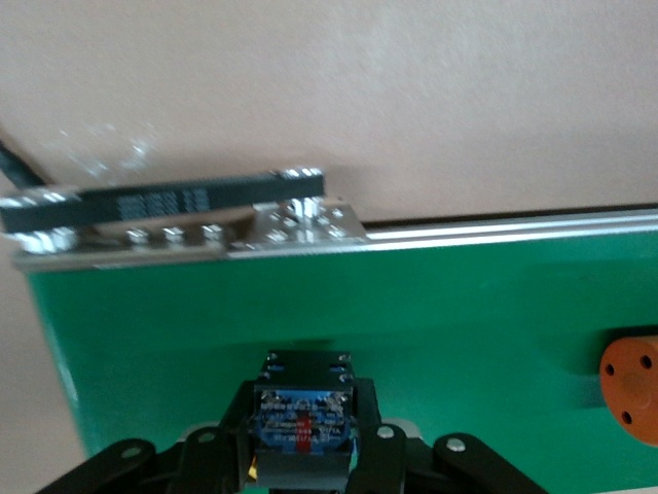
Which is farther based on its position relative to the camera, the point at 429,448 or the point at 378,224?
the point at 378,224

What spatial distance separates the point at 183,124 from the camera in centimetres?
20.0

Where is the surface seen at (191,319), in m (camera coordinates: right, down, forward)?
(-0.057, 0.028, 0.162)

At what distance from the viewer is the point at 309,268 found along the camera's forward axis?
159 millimetres

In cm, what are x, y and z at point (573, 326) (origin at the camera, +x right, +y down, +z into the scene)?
(10.9, 3.4, 17.8)

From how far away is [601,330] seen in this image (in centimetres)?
18.1

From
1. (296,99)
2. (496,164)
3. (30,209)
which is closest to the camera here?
(30,209)

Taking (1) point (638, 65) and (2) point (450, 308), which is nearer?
(2) point (450, 308)

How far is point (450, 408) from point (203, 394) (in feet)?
0.37

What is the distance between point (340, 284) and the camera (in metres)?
0.16

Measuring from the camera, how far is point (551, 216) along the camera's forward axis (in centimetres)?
23.6

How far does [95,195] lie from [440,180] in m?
0.17

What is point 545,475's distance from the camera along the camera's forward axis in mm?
203

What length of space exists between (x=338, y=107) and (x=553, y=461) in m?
0.21

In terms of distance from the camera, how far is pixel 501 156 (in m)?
0.22

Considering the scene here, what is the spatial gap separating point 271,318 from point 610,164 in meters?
0.21

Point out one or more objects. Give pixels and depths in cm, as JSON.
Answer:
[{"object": "black-and-blue button", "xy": [303, 426], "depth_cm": 13.5}]

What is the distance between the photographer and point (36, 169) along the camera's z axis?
200 mm
